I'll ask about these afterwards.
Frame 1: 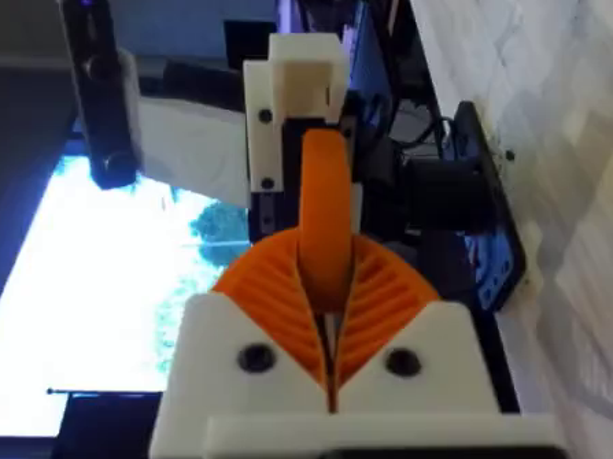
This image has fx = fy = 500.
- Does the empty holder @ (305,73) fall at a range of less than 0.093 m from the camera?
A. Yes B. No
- B.
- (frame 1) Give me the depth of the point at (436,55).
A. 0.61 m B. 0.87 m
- A.
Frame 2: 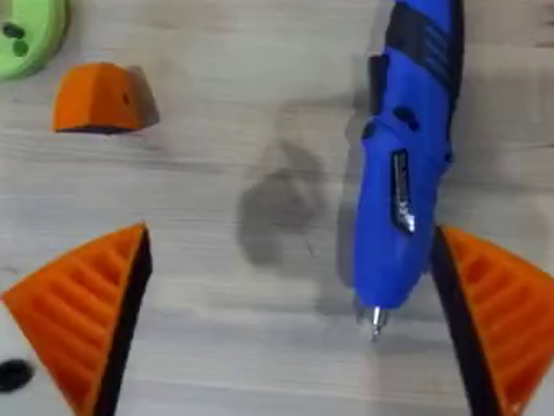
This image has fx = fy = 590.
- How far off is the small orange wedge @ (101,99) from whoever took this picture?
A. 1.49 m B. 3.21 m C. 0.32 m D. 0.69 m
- C.
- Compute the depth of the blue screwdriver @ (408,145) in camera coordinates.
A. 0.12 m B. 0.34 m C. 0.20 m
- B.
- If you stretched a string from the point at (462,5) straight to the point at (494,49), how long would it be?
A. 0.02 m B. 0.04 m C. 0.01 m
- B.
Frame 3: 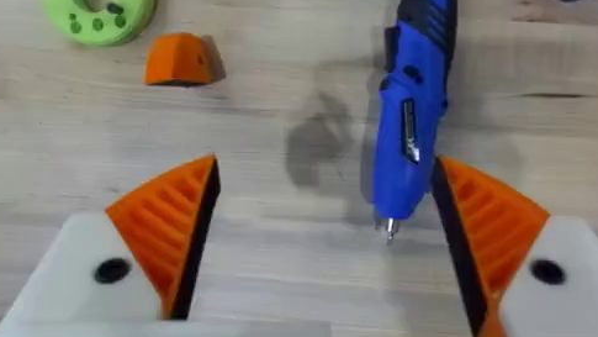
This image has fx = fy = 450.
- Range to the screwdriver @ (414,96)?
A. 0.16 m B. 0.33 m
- B.
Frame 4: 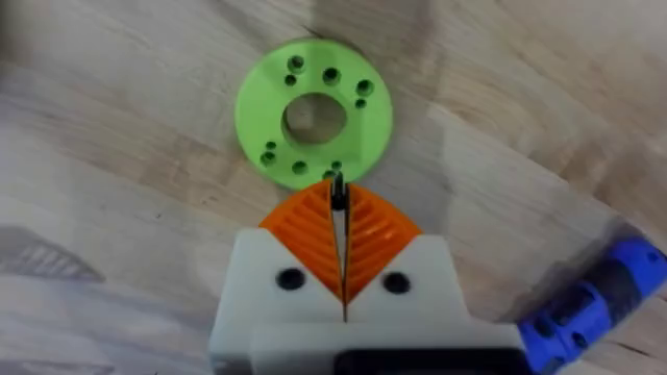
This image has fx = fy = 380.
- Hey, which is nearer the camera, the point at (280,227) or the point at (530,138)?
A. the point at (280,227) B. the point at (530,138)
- A.
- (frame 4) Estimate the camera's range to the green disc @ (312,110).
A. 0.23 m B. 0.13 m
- A.
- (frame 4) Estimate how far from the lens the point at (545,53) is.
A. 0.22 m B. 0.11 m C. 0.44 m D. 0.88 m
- A.
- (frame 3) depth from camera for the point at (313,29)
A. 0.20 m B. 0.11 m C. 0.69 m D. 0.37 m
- D.
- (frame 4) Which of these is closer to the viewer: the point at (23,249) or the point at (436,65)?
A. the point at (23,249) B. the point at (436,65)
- B.
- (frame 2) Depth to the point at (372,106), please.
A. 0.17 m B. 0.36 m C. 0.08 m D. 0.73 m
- B.
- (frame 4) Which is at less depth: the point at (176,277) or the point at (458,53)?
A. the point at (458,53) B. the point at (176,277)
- A.
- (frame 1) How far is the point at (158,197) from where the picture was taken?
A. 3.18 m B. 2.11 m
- A.
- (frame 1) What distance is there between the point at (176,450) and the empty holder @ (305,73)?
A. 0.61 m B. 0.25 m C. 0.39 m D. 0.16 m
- D.
